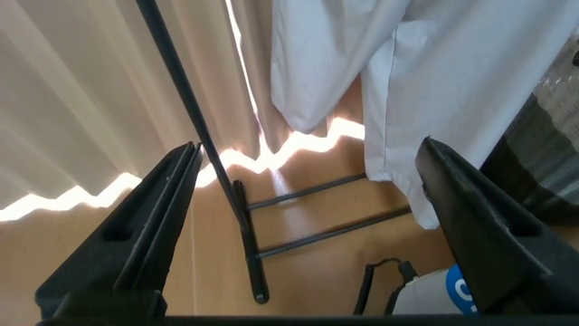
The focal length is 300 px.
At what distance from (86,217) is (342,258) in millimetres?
860

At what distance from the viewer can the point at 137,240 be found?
0.098 metres

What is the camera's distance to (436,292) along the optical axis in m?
0.530

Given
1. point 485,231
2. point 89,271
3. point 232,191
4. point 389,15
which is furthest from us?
point 232,191

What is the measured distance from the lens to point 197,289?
2.681 feet

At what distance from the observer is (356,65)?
1.812ft

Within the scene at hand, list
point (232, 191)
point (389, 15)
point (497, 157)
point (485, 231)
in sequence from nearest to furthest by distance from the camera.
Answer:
1. point (485, 231)
2. point (389, 15)
3. point (232, 191)
4. point (497, 157)

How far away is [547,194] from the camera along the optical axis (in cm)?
72.5

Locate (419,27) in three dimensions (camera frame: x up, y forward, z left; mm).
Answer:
(208, 460, -209)

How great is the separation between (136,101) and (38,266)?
60.8cm

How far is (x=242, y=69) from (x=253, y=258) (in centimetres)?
52.3

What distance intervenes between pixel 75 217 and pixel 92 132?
1.081 ft

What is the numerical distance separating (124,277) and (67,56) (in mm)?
804

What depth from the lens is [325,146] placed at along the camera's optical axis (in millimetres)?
1077

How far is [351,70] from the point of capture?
566 mm

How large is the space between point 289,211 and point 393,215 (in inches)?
12.45

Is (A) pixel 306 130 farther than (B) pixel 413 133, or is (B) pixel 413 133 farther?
(A) pixel 306 130

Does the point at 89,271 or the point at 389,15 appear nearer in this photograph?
the point at 89,271

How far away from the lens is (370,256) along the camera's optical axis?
832 mm

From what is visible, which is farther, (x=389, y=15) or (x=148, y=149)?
(x=148, y=149)

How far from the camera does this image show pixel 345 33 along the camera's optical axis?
0.535 meters

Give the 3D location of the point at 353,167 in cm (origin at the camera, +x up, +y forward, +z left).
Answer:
(-2.2, 101.5, -23.1)

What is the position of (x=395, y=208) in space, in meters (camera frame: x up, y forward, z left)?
(-0.149, 0.912, -0.340)
